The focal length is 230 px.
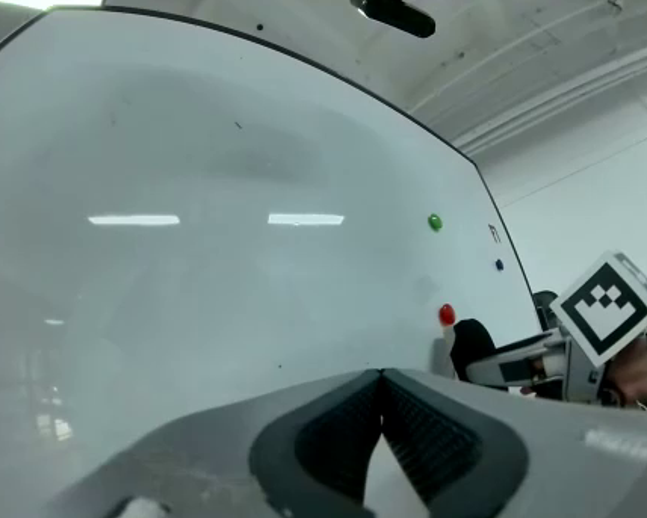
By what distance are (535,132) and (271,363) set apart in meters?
3.010

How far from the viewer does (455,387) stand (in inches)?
2.95

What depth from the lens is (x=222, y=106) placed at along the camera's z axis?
0.234 metres

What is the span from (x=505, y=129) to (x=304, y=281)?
250.7 cm

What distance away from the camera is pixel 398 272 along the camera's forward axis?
26.6 centimetres

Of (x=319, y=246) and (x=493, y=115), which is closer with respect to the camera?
(x=319, y=246)

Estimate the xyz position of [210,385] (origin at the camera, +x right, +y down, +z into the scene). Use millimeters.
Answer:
(-78, 85, 141)

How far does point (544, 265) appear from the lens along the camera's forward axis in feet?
4.973

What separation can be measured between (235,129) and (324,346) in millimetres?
242

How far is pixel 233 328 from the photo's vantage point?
0.163 meters

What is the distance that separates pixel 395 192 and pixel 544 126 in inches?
109.47

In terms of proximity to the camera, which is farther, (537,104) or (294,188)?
(537,104)

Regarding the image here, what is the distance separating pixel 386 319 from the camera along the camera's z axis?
0.229 meters

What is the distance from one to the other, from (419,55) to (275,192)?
2.718 meters

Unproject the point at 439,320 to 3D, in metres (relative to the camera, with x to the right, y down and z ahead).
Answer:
(0.148, 0.083, 0.267)

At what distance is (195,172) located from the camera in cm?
19.2

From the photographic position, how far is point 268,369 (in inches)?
6.40

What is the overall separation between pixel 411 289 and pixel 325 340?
0.134 m

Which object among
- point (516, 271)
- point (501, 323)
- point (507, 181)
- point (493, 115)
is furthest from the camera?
point (507, 181)

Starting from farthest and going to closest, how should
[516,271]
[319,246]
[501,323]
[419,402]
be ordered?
[516,271], [501,323], [319,246], [419,402]

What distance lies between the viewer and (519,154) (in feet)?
5.643

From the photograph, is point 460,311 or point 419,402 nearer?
point 419,402

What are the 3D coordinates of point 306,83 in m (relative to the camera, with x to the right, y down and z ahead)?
(-0.041, -0.297, 0.335)
